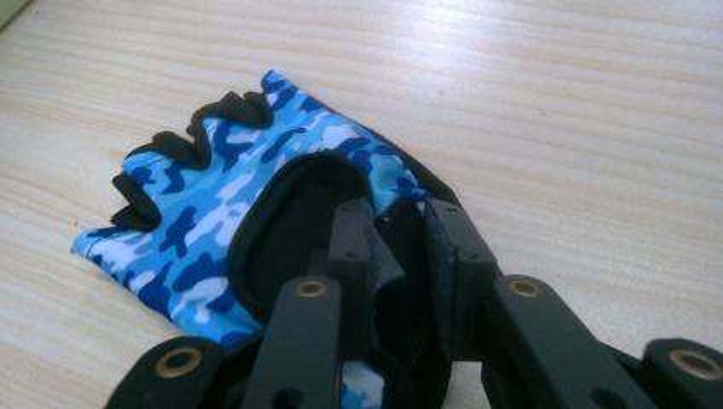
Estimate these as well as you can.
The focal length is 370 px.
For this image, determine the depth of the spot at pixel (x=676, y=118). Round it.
About 14 centimeters from the camera.
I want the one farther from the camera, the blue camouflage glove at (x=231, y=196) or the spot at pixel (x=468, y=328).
the blue camouflage glove at (x=231, y=196)
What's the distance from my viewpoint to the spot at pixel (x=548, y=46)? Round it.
16 centimeters, roughly.
